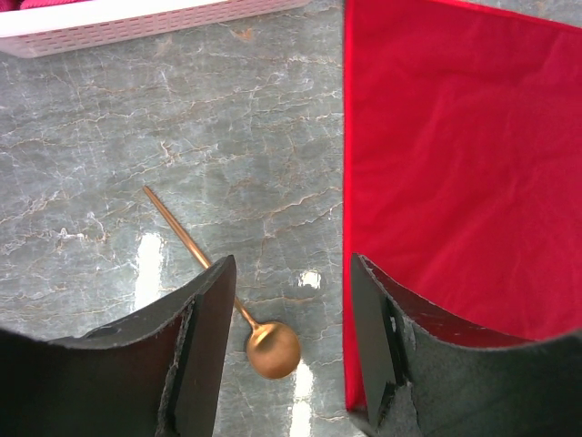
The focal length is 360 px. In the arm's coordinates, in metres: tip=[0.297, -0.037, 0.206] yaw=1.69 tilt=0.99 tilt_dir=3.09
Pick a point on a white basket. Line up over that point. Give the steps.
White basket: pixel (51, 29)
Going straight down, the gripper lands at: (242, 258)
Error right in the image ≈ -0.130 m
Error up in the image ≈ 0.141 m
Image right, in the arm's axes = (cos(yaw), sin(yaw)) = (cos(1.69), sin(1.69)) = (-0.119, 0.993)
Image up, in the arm's axes = (-sin(yaw), cos(yaw)) = (-0.993, -0.119)
Move = error right * image right + error up * image up = -0.130 * (-0.119, 0.993) + 0.141 * (-0.993, -0.119) = (-0.125, -0.146) m
New position = tip + move = (0.297, -0.037) + (-0.125, -0.146) = (0.172, -0.183) m
Distance to move = sqrt((-0.125)^2 + (-0.146)^2) = 0.192 m
Lined up before moving (within 0.02 m)? 0.192 >= 0.02, so no
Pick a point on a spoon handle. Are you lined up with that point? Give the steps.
Spoon handle: pixel (170, 218)
Going straight down, the gripper lands at: (242, 258)
Error right in the image ≈ -0.065 m
Error up in the image ≈ 0.035 m
Image right, in the arm's axes = (cos(yaw), sin(yaw)) = (cos(1.69), sin(1.69)) = (-0.119, 0.993)
Image up, in the arm's axes = (-sin(yaw), cos(yaw)) = (-0.993, -0.119)
Move = error right * image right + error up * image up = -0.065 * (-0.119, 0.993) + 0.035 * (-0.993, -0.119) = (-0.027, -0.069) m
New position = tip + move = (0.297, -0.037) + (-0.027, -0.069) = (0.270, -0.106) m
Distance to move = sqrt((-0.027)^2 + (-0.069)^2) = 0.074 m
Lined up (within 0.02 m)? 0.074 >= 0.02, so no
